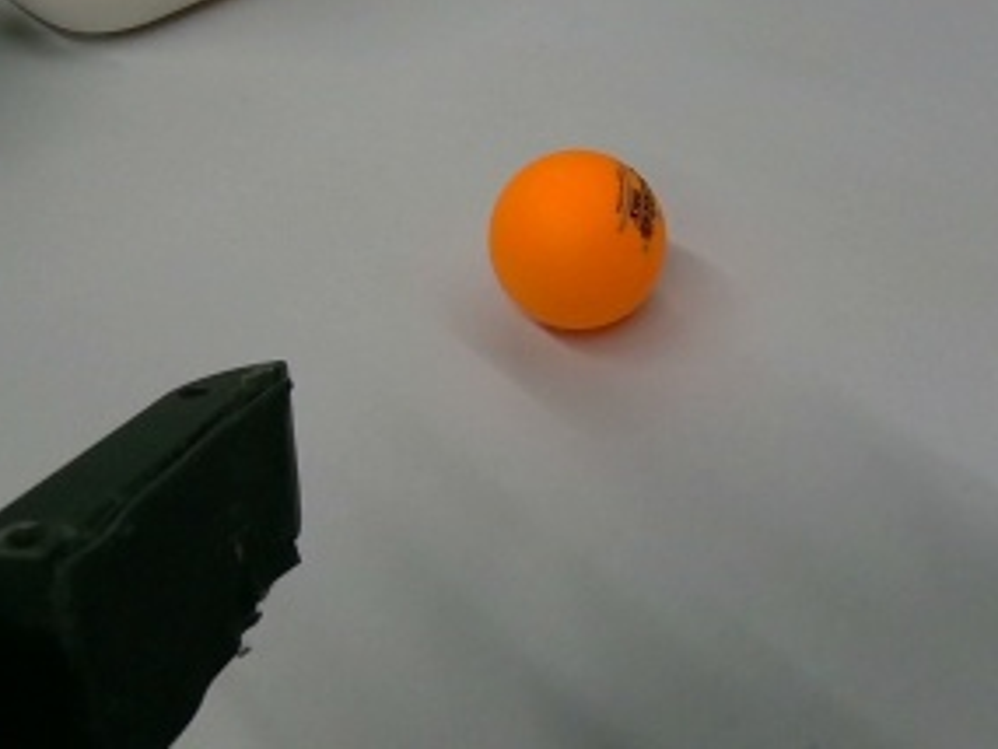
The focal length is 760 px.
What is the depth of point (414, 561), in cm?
14.6
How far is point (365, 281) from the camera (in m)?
0.20
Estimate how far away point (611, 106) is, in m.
0.24
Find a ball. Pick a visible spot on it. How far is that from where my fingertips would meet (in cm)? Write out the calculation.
Where the fingertips would meet: pixel (650, 373), depth: about 11.2 cm
Ball: pixel (583, 243), depth: about 15.6 cm
Forward = object depth - fingertip depth = 15.6 - 11.2 = 4.4 cm
Right of the fingertips: about -1.0 cm
Down from the fingertips: about -2.4 cm
Distance = sqrt(forward^2 + right^2 + down^2) = sqrt(4.4^2 + (-1.0)^2 + (-2.4)^2) = 5.1 cm
